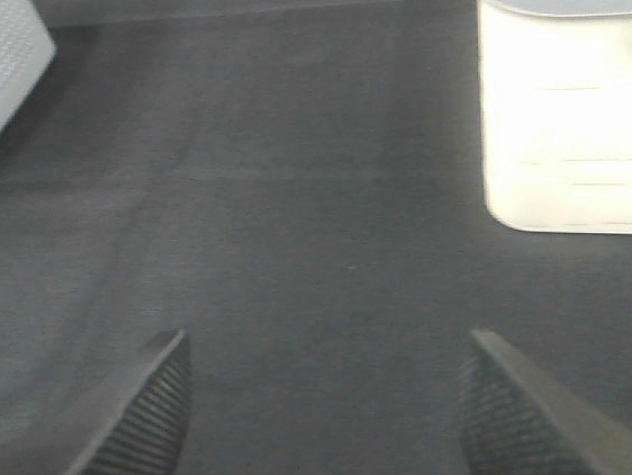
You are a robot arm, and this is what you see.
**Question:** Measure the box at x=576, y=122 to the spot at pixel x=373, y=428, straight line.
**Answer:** 222 mm

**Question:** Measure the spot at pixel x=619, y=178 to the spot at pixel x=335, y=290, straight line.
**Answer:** 204 mm

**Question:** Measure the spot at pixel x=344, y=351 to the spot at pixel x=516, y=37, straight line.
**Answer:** 223 mm

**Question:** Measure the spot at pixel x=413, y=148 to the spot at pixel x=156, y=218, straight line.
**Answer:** 235 mm

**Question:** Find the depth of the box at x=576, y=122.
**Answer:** 333 mm

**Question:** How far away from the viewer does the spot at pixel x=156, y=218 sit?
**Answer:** 499 mm

